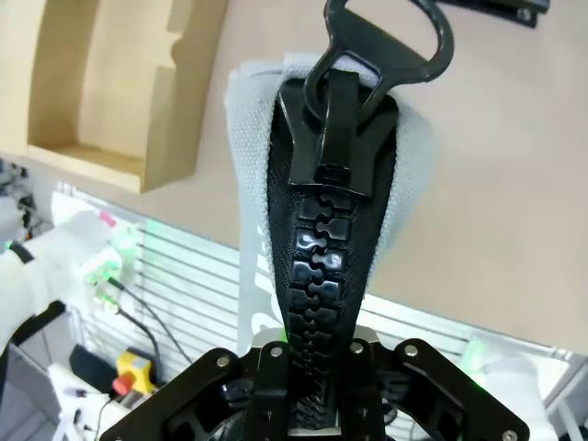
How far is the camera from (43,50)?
24.9 cm

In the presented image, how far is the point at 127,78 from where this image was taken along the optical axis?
1.051 feet

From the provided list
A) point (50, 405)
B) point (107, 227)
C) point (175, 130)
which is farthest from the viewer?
point (50, 405)

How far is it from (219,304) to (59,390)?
56.1 cm

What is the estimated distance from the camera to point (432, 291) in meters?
0.32

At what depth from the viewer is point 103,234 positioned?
1.792 ft

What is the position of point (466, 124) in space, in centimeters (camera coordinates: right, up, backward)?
(15.2, 9.0, -26.1)

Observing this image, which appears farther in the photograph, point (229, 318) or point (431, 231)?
point (229, 318)

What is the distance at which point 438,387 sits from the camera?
0.08m

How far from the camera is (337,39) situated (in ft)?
0.28

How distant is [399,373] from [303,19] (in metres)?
0.29

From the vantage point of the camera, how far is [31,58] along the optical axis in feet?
0.80

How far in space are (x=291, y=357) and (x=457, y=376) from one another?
0.170ft

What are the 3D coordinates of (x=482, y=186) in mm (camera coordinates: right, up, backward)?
(173, 37, -273)

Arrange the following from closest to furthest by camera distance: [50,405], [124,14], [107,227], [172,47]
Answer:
[172,47] → [124,14] → [107,227] → [50,405]

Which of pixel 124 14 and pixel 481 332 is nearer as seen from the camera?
pixel 124 14

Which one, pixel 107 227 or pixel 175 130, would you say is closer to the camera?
pixel 175 130

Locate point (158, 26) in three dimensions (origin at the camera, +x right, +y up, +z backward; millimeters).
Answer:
(-146, 215, -295)

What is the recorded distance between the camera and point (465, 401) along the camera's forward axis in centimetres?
7.8

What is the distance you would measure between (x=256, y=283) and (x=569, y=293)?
43.9 cm

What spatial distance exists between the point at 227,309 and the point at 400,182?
50.9 cm

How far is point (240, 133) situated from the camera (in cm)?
9.9

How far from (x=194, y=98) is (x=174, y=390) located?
0.26 meters
